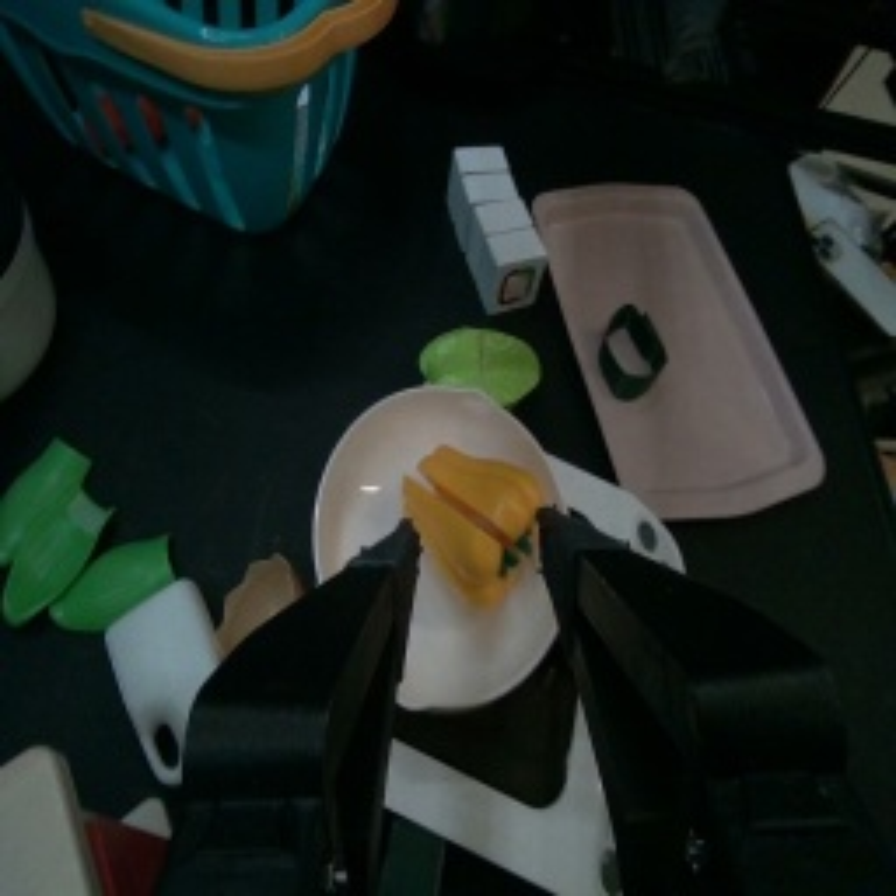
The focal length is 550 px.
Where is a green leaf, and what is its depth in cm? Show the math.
Location: (484, 362)
Edge pixels: (429, 346), (539, 381)
Span in pixels = √((539 - 429)² + (381 - 346)²) = 115 px
Physical span ≈ 7.1 cm
Distance from the camera = focal length × physical span / span in pixels = 550 × 7.1 / 115 = 34.0 cm
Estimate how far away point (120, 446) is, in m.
0.31
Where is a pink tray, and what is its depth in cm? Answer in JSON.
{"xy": [719, 390], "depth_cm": 39.7}
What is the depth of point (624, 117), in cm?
52.8
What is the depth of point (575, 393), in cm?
37.2
